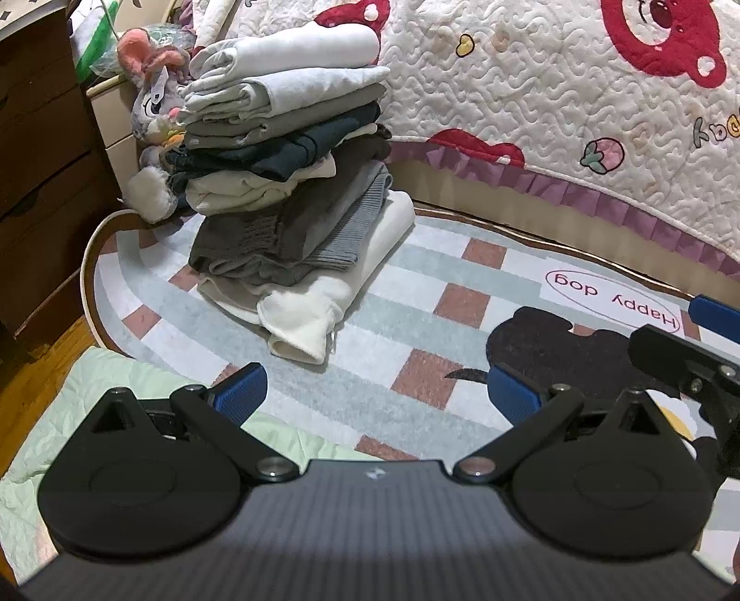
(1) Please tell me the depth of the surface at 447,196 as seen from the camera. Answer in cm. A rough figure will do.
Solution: 66 centimetres.
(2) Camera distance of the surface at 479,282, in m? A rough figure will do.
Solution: 0.53 metres.
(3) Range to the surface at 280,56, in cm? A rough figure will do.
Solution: 31 centimetres.
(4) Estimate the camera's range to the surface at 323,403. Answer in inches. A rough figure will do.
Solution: 15 inches.
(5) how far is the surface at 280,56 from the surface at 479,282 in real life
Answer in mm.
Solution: 424 millimetres.
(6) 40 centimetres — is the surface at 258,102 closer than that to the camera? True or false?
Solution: True.
